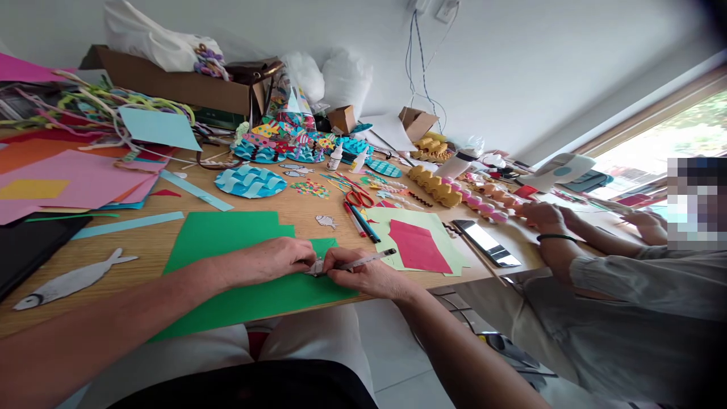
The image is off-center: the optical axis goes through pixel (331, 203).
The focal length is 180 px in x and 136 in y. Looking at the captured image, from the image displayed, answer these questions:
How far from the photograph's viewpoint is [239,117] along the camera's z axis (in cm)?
54.6

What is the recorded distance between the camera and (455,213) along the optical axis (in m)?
0.540

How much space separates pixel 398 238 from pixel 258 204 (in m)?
0.302

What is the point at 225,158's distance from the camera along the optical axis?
0.441 metres

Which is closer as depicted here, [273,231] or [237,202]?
[273,231]

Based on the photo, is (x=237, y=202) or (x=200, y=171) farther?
(x=200, y=171)

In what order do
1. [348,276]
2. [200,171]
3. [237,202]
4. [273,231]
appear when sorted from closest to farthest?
[348,276] → [273,231] → [237,202] → [200,171]

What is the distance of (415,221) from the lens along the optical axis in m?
0.431

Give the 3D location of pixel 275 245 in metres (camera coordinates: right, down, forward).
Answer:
(-0.066, 0.065, 0.209)

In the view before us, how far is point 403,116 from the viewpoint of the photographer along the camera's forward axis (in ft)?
3.333

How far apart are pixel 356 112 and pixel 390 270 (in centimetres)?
103.6

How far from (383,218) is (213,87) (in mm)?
615

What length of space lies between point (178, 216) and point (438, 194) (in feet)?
2.155

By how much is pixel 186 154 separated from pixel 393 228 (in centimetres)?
51.0

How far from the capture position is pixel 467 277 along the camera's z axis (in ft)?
1.114

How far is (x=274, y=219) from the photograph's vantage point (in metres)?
0.333

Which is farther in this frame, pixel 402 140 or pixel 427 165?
pixel 402 140

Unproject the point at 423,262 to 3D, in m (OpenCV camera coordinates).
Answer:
(0.173, 0.149, 0.338)

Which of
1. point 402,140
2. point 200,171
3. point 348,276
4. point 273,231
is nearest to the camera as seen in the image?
point 348,276

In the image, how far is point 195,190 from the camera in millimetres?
336

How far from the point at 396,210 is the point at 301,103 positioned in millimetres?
558

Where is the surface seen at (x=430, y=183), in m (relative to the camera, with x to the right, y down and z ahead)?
(0.333, -0.088, 0.598)

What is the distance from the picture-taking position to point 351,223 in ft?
1.236
